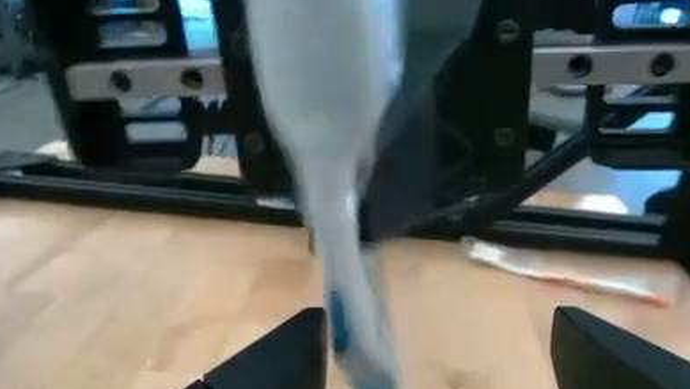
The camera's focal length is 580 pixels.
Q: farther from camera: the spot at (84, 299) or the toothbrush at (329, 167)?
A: The spot at (84, 299) is further.
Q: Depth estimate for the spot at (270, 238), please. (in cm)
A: 56.0 centimeters or so.
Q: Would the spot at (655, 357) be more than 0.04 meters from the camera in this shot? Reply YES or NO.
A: YES
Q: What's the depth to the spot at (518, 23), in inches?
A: Roughly 5.1 inches.
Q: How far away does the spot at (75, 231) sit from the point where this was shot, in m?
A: Maybe 0.550 meters.
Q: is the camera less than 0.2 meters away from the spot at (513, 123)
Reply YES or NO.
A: YES
